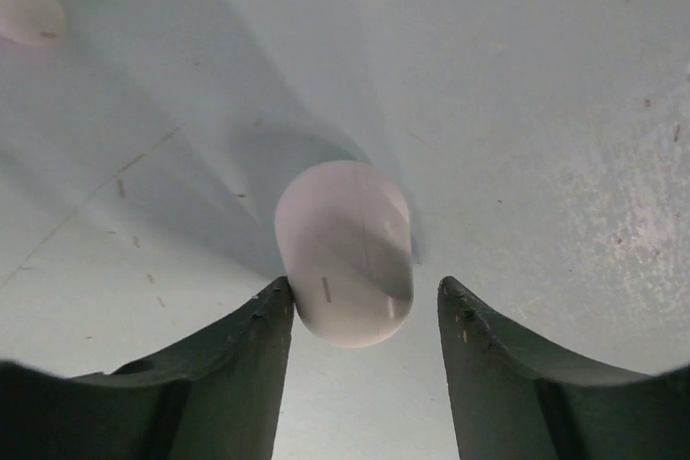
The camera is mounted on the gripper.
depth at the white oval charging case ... 129 mm
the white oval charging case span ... 62 mm
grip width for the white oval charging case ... 41 mm
